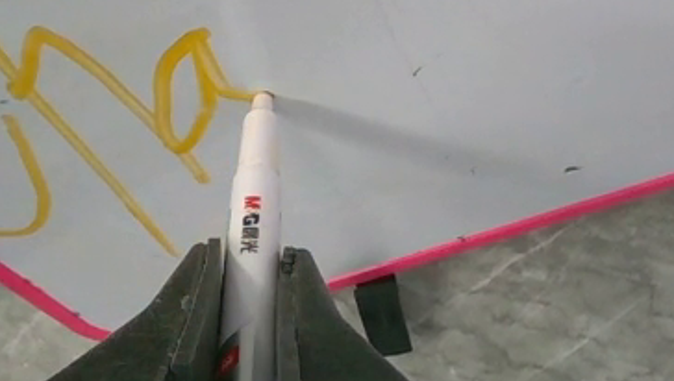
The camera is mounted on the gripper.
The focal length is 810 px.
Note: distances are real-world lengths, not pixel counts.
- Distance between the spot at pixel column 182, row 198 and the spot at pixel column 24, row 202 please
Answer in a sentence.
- Going straight from the spot at pixel column 182, row 198 to the spot at pixel column 24, row 202 covers 4.0 cm.
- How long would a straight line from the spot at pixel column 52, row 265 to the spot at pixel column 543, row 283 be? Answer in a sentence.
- As the crow flies, the spot at pixel column 52, row 265 to the spot at pixel column 543, row 283 is 15.7 cm.
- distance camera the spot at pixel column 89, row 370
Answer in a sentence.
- Looking through the camera, the spot at pixel column 89, row 370 is about 8.4 cm away.
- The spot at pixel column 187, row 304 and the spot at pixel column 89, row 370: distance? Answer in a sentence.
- The real-world distance between the spot at pixel column 187, row 304 and the spot at pixel column 89, row 370 is approximately 2.2 cm.
